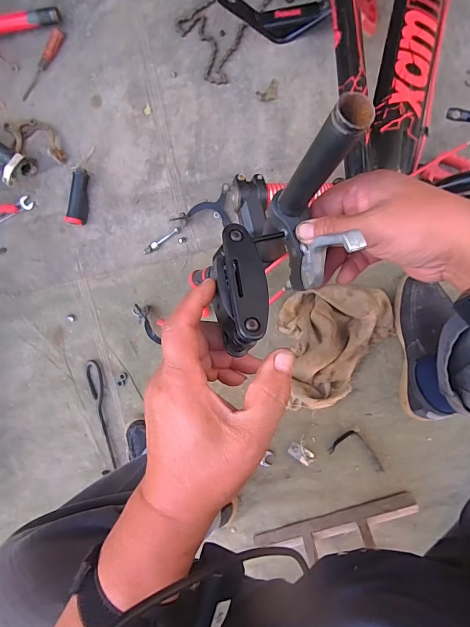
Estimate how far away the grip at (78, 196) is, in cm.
71.4
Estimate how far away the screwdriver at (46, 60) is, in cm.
70.6
